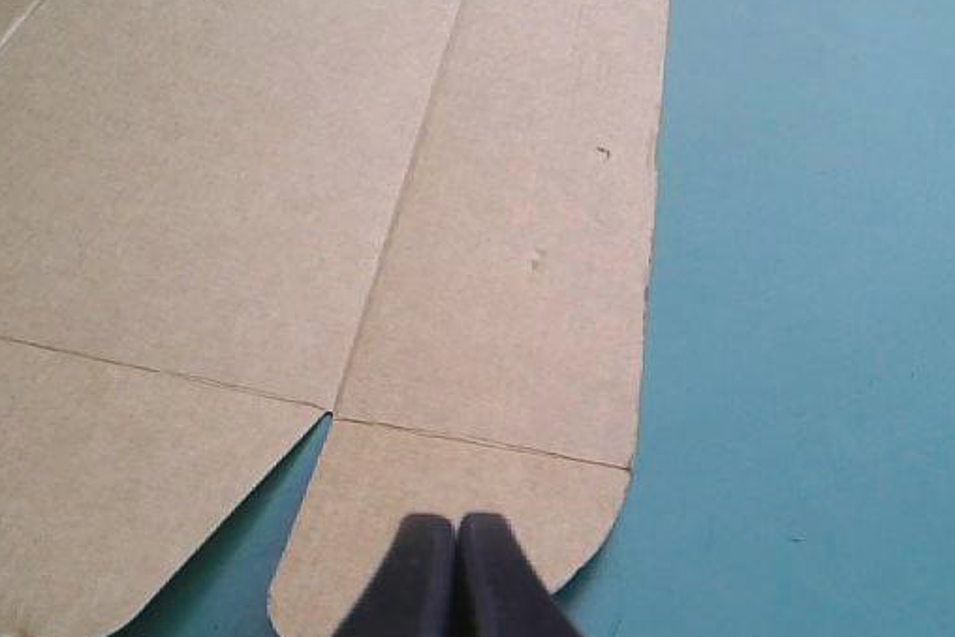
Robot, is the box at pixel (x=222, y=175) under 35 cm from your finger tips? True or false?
true
